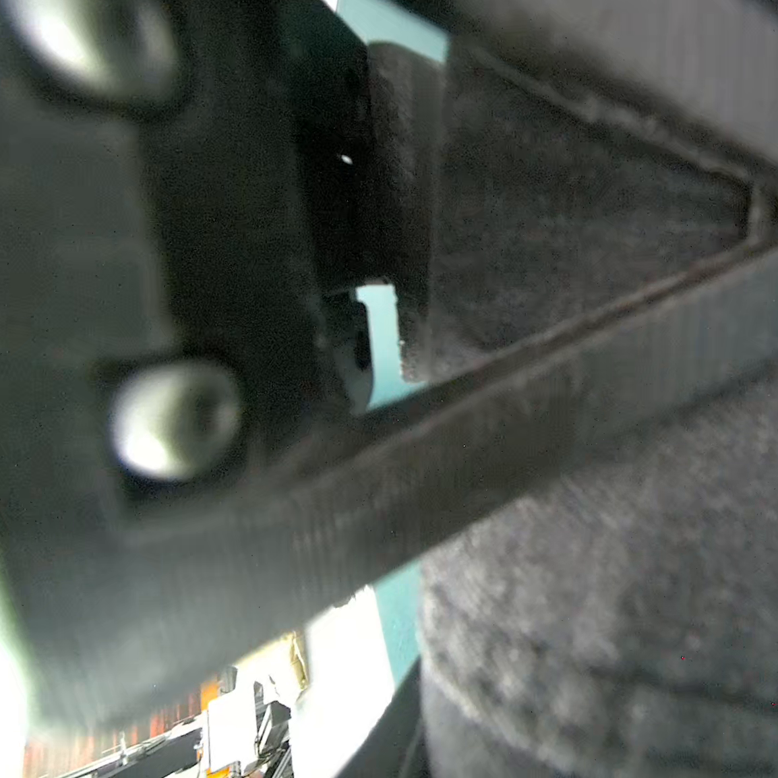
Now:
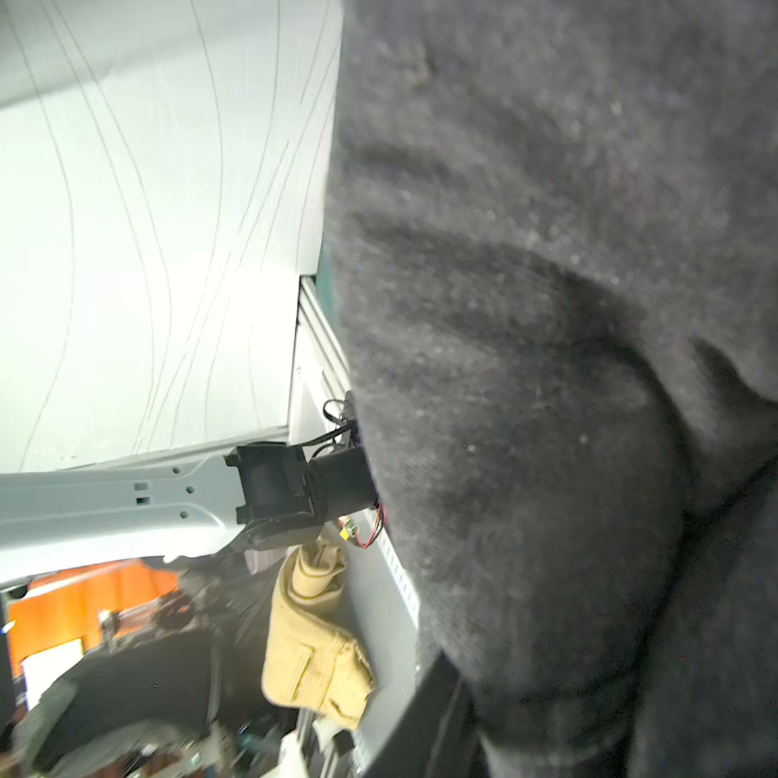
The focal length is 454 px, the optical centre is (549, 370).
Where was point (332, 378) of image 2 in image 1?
hidden
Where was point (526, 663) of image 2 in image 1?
moved
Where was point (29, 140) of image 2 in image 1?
out of view
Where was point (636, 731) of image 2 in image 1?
moved
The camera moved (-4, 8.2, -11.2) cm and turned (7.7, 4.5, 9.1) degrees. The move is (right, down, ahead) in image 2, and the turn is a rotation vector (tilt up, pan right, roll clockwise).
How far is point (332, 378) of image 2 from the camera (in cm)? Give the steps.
In image 1: hidden, so can't triangulate
Estimated depth ≈ 57.9 cm
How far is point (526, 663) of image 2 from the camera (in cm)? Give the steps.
In image 1: it moved, so can't triangulate
Estimated depth ≈ 6.6 cm
